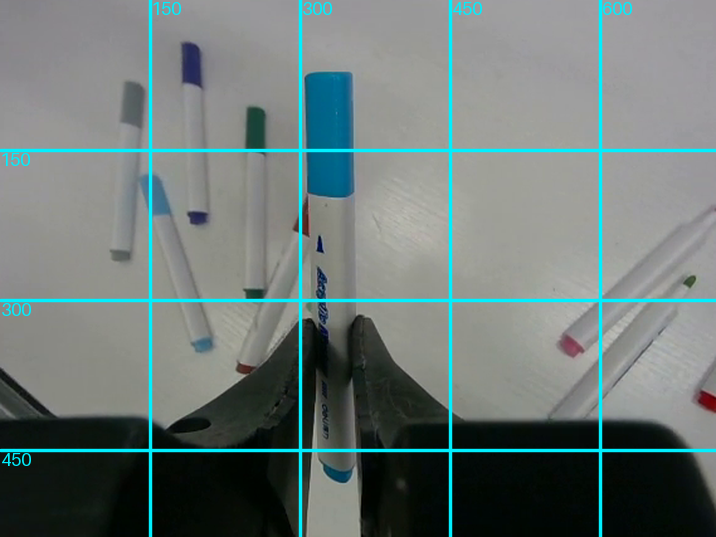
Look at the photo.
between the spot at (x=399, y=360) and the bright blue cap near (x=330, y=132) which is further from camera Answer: the spot at (x=399, y=360)
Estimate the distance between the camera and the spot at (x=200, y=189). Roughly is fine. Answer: 318 millimetres
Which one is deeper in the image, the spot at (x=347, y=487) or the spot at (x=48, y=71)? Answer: the spot at (x=48, y=71)
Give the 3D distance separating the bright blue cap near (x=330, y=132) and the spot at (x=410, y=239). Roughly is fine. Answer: 176 millimetres
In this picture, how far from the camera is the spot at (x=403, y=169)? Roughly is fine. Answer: 298 millimetres
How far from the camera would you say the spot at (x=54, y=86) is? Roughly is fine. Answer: 351 millimetres
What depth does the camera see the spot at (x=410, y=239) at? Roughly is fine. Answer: 293 millimetres
